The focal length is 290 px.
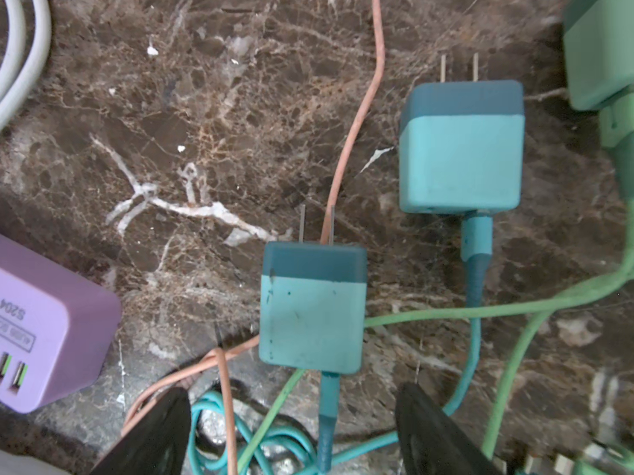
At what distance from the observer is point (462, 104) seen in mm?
113

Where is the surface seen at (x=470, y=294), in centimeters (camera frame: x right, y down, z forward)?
(6.0, 2.1, 11.8)

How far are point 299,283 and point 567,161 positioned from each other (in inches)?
5.03

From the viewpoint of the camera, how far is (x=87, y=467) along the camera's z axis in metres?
0.141

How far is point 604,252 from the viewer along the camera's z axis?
0.132 metres

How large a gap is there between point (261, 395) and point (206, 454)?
0.038 metres

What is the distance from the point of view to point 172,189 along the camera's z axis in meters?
0.147

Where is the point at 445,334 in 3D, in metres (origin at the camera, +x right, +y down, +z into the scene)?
(0.056, 0.041, 0.134)

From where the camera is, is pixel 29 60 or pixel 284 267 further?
pixel 29 60

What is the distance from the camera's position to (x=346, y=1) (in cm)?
14.7

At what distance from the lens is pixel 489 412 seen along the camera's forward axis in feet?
0.427

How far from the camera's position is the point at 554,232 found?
0.438ft

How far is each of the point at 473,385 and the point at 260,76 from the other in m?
0.171

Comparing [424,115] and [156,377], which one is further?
[156,377]

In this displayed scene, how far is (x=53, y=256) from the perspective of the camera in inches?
5.86

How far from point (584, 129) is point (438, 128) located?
0.074 m

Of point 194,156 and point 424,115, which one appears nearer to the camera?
point 424,115

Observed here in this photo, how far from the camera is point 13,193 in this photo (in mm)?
153

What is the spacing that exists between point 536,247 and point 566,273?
1.5 cm

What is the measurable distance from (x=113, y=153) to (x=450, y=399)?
0.672 feet

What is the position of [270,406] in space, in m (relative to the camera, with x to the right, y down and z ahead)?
(-0.021, 0.070, 0.126)
